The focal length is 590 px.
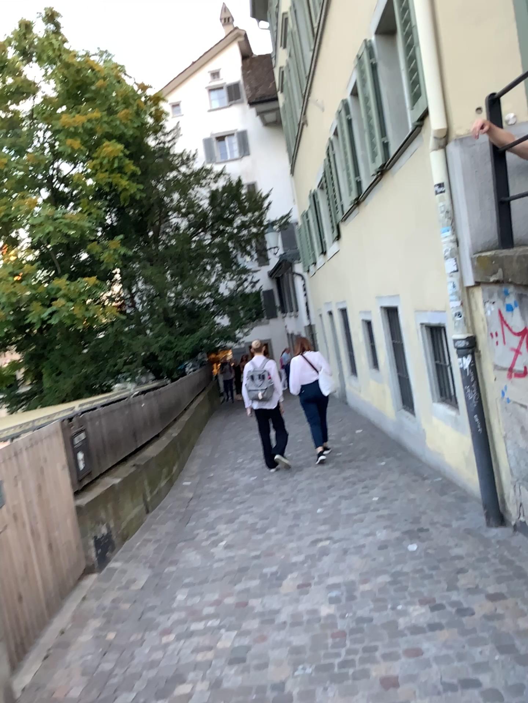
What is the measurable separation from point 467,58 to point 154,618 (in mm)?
4099

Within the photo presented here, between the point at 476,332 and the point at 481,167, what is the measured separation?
3.62ft

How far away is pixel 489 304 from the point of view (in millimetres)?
3941

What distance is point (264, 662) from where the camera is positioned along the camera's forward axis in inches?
115

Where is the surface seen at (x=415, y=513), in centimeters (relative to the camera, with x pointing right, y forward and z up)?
(122, 470, -136)

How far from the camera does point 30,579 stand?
354cm

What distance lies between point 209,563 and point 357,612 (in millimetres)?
1514

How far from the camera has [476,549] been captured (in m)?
3.79

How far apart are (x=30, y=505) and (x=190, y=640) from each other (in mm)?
1298

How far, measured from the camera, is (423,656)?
8.84 feet

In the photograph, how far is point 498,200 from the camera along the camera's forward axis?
12.5 feet

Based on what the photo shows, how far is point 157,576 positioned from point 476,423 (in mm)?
2592

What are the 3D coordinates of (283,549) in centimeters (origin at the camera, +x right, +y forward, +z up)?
(16, 443, -156)

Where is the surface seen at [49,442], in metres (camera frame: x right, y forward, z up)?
(-1.52, 4.18, -0.70)

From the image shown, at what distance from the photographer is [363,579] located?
3.64 metres

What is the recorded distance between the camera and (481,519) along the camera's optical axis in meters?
4.24

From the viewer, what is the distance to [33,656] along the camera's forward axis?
11.0 ft
